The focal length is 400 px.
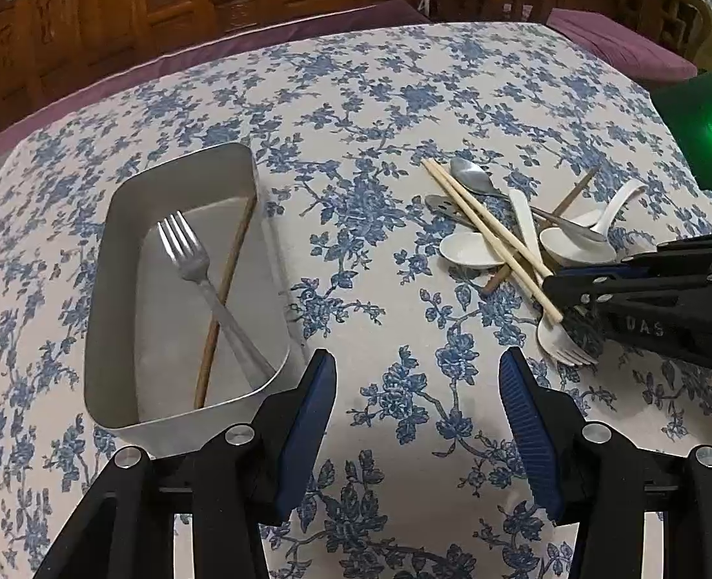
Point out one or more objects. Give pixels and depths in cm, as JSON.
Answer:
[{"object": "white plastic fork", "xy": [558, 342], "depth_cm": 21.7}, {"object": "brown chopstick", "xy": [226, 283], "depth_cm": 27.0}, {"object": "metal tray", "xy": [104, 271], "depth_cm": 23.0}, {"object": "metal fork", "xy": [194, 264], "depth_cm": 28.3}]

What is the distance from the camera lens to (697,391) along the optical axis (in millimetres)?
179

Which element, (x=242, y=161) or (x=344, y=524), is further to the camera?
(x=242, y=161)

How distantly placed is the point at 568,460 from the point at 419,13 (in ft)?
4.007

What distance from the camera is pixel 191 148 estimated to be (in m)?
0.391

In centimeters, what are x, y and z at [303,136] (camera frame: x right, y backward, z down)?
(-5.6, -37.7, -15.2)

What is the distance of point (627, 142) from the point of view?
338mm

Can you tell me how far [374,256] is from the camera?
275 mm

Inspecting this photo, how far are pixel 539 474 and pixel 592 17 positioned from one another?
60.62 inches

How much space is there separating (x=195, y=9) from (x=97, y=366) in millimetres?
1226

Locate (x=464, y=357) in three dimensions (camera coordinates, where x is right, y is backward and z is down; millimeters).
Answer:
(62, -223, 40)

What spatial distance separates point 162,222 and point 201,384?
0.463 ft

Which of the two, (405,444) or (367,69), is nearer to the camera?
(405,444)

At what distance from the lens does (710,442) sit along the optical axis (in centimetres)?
15.8

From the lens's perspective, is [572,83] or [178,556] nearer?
[178,556]

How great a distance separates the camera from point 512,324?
0.232m

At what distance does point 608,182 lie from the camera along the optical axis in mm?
301

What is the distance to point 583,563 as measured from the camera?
0.143 ft
